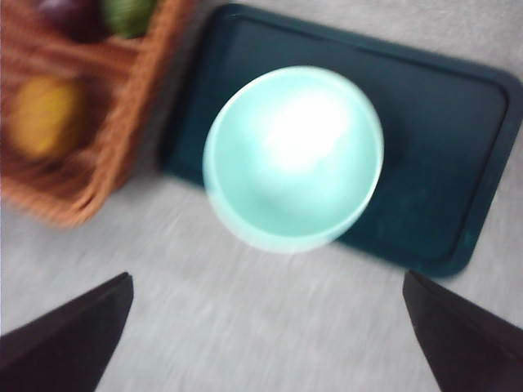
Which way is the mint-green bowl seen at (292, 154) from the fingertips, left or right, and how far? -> My estimate is 0.02 meters to the right.
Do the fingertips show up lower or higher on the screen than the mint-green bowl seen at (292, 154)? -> The fingertips are lower in the picture.
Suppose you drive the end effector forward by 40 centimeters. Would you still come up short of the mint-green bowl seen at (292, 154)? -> No
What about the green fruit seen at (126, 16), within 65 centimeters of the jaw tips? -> Yes
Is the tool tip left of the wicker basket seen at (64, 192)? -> No
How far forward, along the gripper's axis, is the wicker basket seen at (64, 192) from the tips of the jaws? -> 0.18 meters in the pointing direction.
